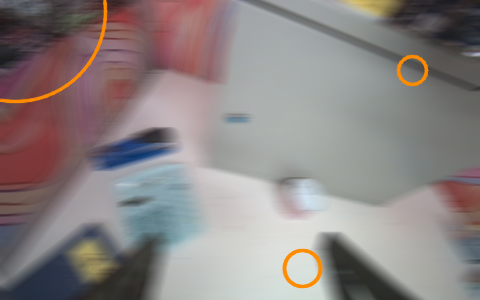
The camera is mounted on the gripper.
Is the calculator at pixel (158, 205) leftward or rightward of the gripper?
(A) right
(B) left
B
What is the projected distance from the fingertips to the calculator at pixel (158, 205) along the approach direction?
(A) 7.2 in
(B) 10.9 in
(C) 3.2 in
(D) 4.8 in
A
